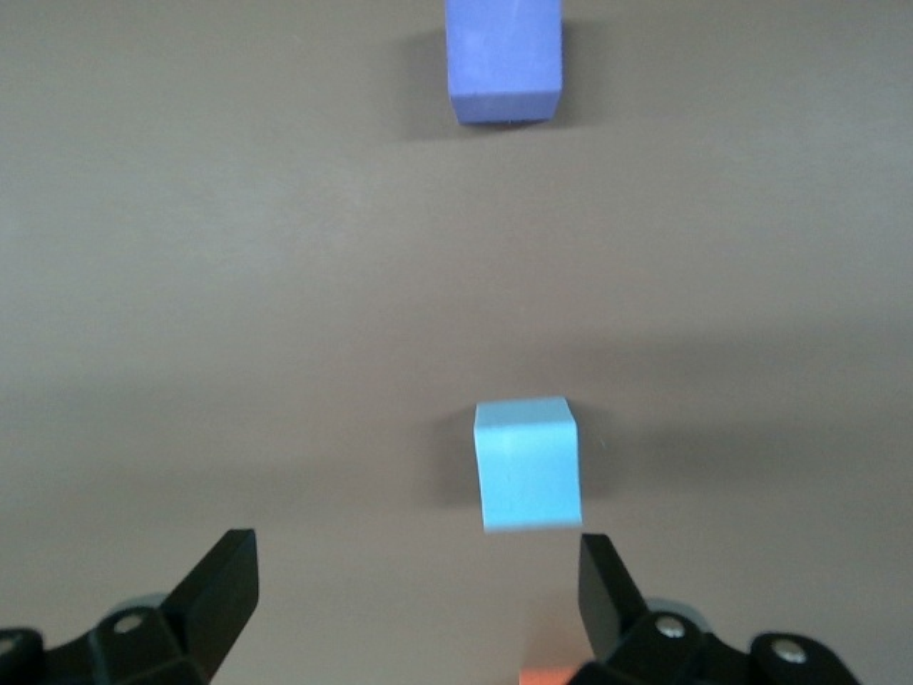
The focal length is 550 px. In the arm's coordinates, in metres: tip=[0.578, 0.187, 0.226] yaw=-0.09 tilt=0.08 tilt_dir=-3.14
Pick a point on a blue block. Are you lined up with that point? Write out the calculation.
Blue block: at (502, 42)
Where the gripper would land: (467, 393)
Offset right in the picture ≈ 0.024 m
Offset up in the picture ≈ 0.200 m
Picture right, in the arm's axes = (cos(yaw), sin(yaw)) = (cos(-0.09), sin(-0.09)) = (0.996, -0.090)
Picture up, in the arm's axes = (-sin(yaw), cos(yaw)) = (0.090, 0.996)
Move = offset right × picture right + offset up × picture up = 0.024 × (0.996, -0.090) + 0.200 × (0.090, 0.996) = (0.042, 0.197) m
New position = tip + move = (0.578, 0.187) + (0.042, 0.197) = (0.620, 0.384) m
Distance to move = √(0.042² + 0.197²) = 0.201 m
Lined up (within 0.02 m)? 0.201 ≥ 0.02, so no
